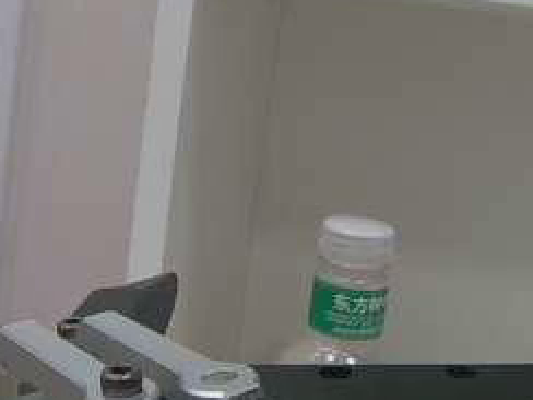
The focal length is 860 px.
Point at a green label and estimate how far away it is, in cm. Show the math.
Pixel: (344, 311)
Opposite edges: (312, 305), (383, 317)
Size in the image = sqrt((383 - 312)^2 + (317 - 305)^2) = 72 px
Actual size ≈ 3.7 cm
Distance from the camera = focal length * actual size / size in the image = 860 * 3.7 / 72 = 44.2 cm
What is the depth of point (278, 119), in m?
0.66
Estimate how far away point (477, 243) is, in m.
0.65
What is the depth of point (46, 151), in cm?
69.8
